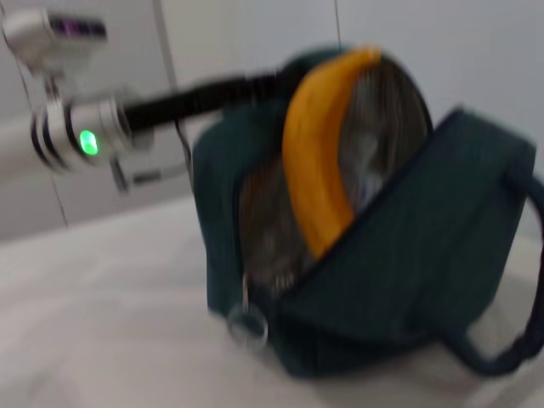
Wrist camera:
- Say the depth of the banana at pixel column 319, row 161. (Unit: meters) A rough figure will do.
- approx. 0.34m
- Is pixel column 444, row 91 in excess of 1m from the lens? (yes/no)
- no
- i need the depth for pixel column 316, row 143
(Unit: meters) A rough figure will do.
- approx. 0.34m
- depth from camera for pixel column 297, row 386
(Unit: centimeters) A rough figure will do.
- approx. 37cm
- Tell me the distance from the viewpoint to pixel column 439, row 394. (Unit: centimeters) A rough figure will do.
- approx. 35cm
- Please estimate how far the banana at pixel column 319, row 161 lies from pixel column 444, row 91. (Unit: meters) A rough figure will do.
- approx. 0.26m
